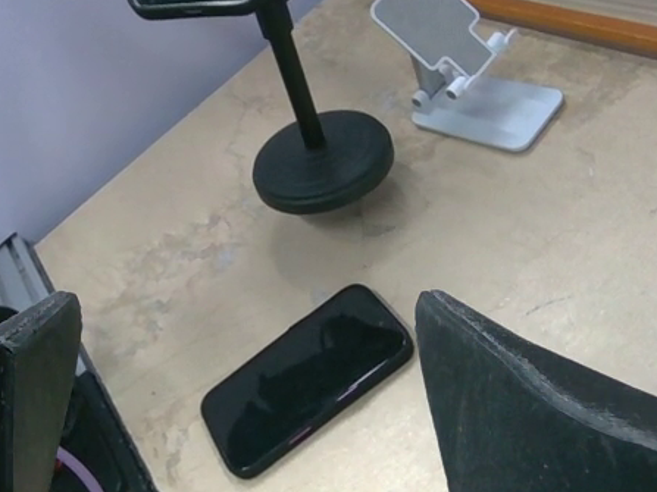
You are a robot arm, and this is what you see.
Estimate the distance between the camera and pixel (x=385, y=94). (Unit: mm) Leave out the unit.
609
Depth reading at pixel (x=594, y=342), in mm? Leave out the unit.
396
Estimate the distance between the camera and pixel (x=529, y=300). (Unit: mm) Leave out the unit.
428
